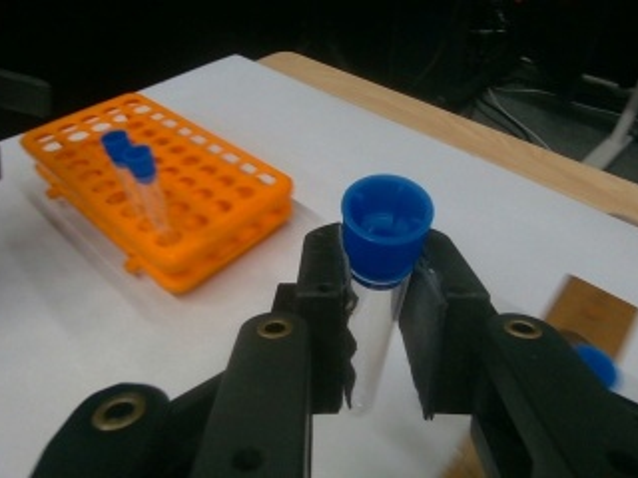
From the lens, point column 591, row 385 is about 0.06m away.
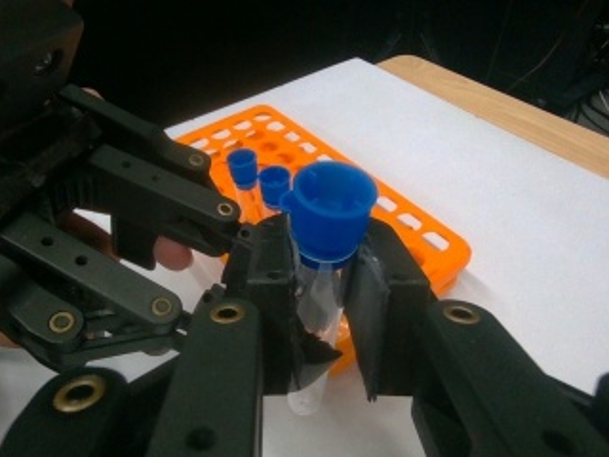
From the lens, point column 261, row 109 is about 0.39m away.
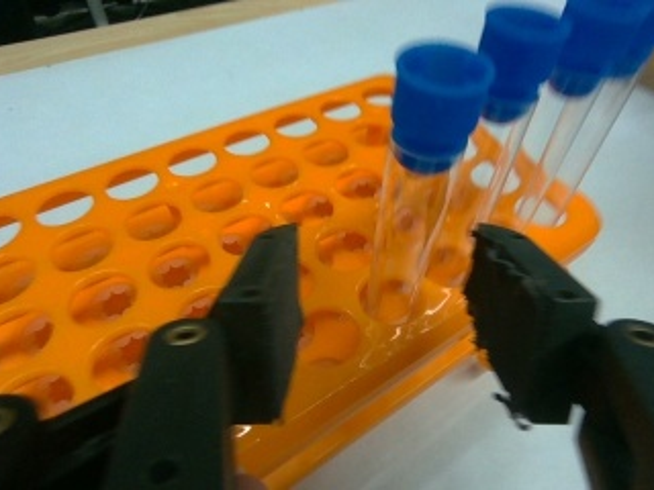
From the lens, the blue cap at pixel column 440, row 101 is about 0.07m away.
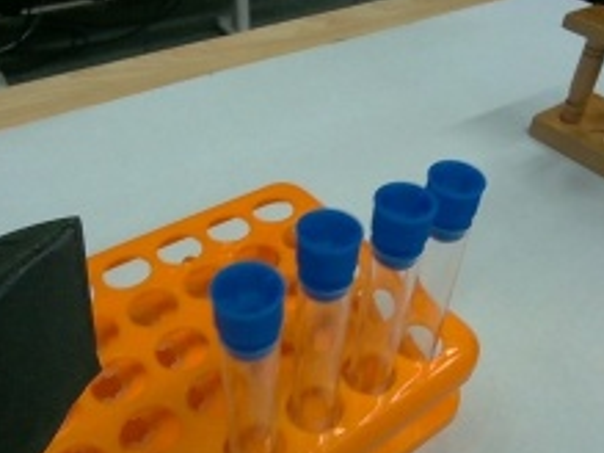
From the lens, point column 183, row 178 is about 0.36m away.
